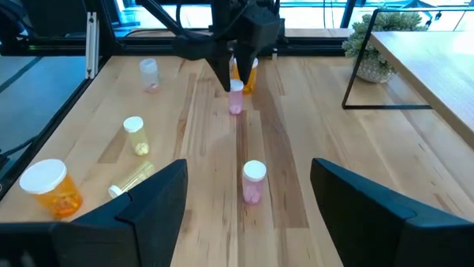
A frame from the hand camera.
is the white round cap near column 133, row 123 on the right or left of the robot hand in this shot?
=> left
Moving forward 540 mm, would the gripper's fingertips stop short of the white round cap near column 133, row 123? Answer yes or no.
=> no
Moving left or right — which one takes the gripper away from the pink bottle near column 254, row 167?
=> left
In the image, should the pink bottle near column 254, row 167 move up or down to reach the white round cap near column 133, row 123?
=> up
